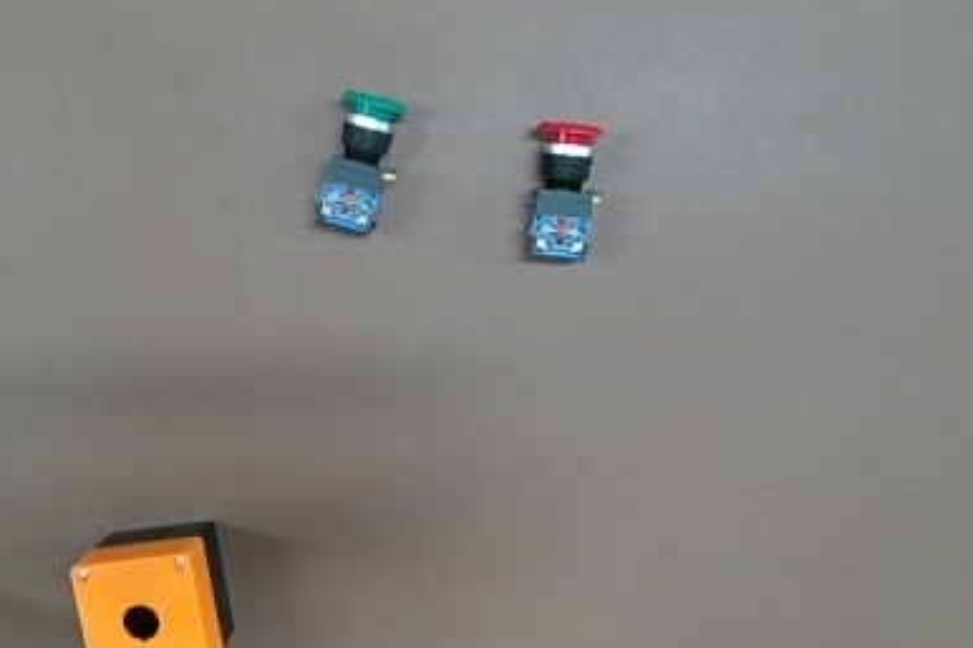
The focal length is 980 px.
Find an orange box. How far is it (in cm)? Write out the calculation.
Location: (152, 596)
Edges: (78, 615), (226, 597)
Span in pixels = √((226 − 78)² + (615 − 597)²) = 149 px
Actual span ≈ 8.7 cm
Depth = focal length × actual span ÷ span in pixels = 980 × 8.7 ÷ 149 = 57.2 cm
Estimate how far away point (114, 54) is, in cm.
58.0
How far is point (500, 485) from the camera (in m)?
0.62
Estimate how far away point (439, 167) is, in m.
0.59
